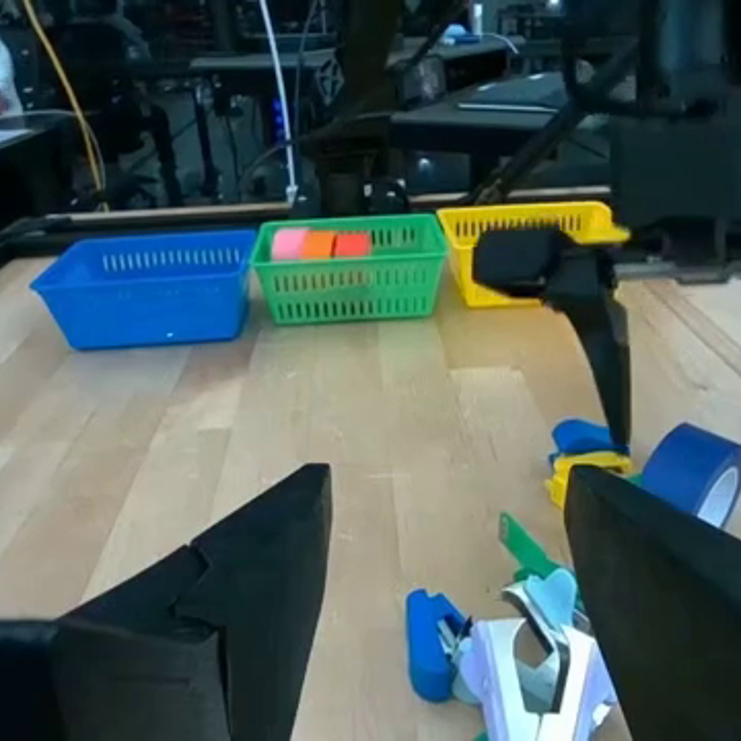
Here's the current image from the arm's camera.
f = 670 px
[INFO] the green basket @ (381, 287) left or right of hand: left
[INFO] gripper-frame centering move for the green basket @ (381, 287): left: 1.4 cm; down: 5.3 cm
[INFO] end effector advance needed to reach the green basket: 40.5 cm
